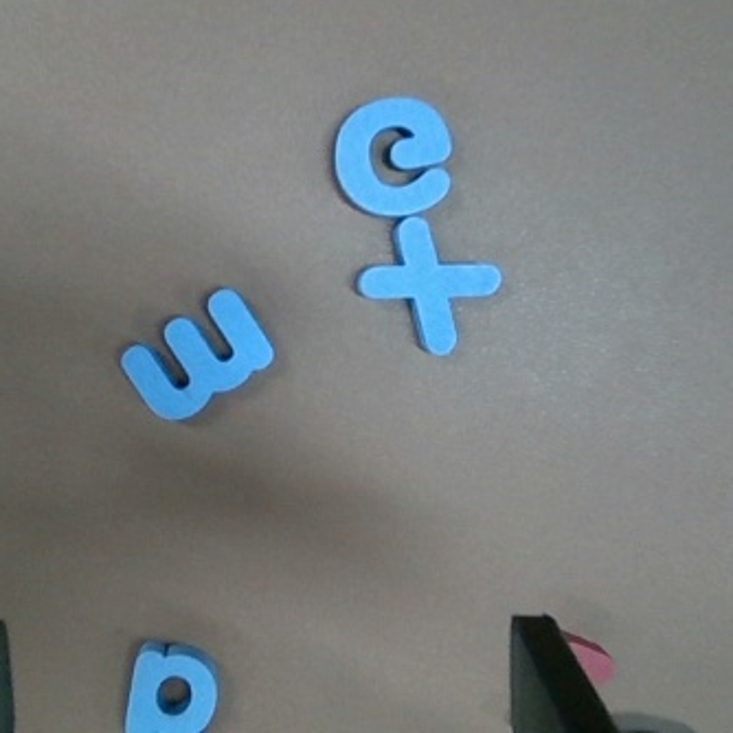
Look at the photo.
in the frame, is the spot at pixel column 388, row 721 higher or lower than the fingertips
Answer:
lower
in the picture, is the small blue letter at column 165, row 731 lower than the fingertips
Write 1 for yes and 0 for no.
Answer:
1
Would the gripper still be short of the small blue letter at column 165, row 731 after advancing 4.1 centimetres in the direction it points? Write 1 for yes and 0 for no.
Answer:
1
